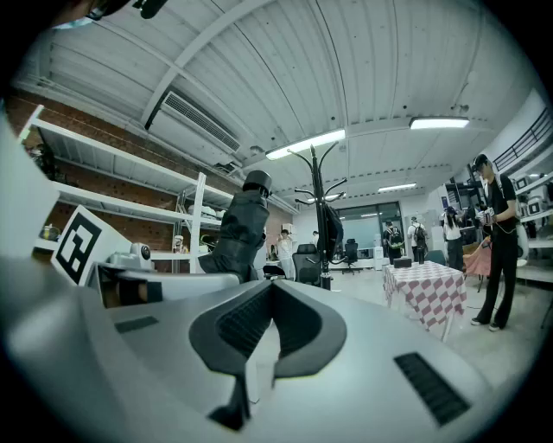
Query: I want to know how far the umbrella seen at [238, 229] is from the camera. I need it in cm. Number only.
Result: 12
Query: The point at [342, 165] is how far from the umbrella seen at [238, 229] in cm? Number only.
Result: 332
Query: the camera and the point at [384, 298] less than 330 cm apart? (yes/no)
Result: Yes.
